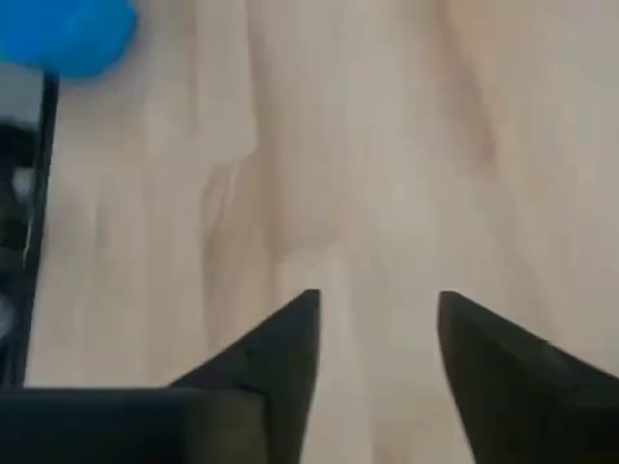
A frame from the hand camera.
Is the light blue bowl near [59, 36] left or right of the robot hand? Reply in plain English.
To center on the light blue bowl near [59, 36], the arm must translate left.

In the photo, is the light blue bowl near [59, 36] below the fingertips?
No.

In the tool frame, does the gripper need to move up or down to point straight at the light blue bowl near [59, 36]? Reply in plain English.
For pointing at the light blue bowl near [59, 36], the required vertical shift in the gripper frame is up.

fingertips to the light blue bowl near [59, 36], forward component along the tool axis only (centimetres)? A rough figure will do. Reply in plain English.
The fingertips would draw level with the light blue bowl near [59, 36] after a forward move of 27 cm.

